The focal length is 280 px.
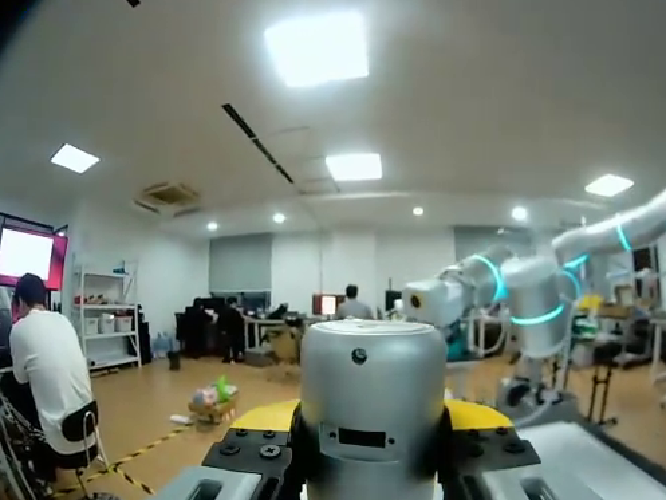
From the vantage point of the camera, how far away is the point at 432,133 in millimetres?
2482

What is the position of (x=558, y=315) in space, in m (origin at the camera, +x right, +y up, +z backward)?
(0.377, -0.103, -0.360)

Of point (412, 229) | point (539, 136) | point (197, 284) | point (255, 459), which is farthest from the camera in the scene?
point (197, 284)

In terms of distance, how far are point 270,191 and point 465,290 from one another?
3.770m

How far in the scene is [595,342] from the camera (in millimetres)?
1286

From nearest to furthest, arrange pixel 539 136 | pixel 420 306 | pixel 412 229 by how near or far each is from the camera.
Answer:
pixel 420 306 → pixel 539 136 → pixel 412 229

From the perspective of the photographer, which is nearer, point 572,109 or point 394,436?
point 394,436

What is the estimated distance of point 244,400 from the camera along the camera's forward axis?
2.672 m

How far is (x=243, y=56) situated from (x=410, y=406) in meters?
2.108

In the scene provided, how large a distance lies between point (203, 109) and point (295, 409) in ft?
8.420

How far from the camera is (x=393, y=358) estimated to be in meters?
0.072

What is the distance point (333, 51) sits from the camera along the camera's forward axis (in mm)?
1489

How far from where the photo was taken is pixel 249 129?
2429mm

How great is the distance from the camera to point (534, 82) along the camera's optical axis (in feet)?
4.806

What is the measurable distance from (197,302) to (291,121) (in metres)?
4.283

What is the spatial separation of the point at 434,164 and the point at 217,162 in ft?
8.215

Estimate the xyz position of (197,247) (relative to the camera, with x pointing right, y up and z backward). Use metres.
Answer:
(-2.966, 0.122, -5.719)

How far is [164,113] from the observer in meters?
1.947

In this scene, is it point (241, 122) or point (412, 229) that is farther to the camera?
point (412, 229)

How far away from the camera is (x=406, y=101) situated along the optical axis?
6.716ft

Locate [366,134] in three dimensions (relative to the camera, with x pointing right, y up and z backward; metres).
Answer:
(0.292, 1.129, -2.599)

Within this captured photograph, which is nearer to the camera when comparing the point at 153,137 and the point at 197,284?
the point at 153,137

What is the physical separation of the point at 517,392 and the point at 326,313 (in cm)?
339.7
